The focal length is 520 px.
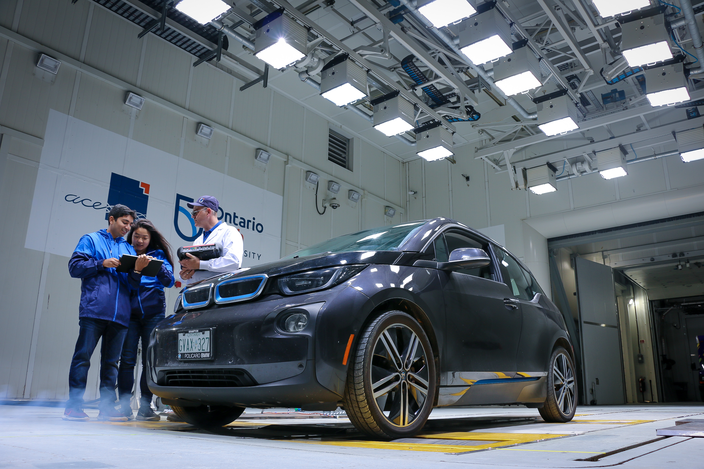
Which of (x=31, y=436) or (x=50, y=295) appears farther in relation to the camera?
(x=50, y=295)

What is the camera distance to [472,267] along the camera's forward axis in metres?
2.85

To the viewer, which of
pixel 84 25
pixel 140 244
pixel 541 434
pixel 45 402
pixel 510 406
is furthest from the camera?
pixel 510 406

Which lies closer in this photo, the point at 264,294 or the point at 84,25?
the point at 264,294

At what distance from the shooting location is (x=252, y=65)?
10062 millimetres

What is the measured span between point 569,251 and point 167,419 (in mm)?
12017

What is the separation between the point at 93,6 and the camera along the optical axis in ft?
26.1

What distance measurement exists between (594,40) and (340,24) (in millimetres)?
4395

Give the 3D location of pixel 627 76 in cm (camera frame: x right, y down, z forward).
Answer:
(444, -256, 843)

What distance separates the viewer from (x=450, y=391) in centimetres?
267

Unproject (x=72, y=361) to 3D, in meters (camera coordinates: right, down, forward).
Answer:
(-1.84, 0.84, 3.43)

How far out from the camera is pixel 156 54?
345 inches

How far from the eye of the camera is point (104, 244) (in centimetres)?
372

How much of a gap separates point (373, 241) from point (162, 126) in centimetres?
674

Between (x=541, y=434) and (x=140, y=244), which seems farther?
(x=140, y=244)

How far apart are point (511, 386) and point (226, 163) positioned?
7544 millimetres

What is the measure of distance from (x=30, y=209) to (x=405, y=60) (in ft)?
19.6

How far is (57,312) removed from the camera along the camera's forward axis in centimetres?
690

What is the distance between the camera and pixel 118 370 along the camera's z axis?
147 inches

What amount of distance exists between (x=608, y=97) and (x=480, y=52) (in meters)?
4.95

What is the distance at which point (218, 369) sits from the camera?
236 centimetres

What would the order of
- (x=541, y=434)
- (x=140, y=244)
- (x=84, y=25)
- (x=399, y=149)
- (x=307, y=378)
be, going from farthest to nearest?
(x=399, y=149) → (x=84, y=25) → (x=140, y=244) → (x=541, y=434) → (x=307, y=378)

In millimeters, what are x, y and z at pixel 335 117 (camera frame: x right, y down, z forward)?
(-380, -2719, 12172)
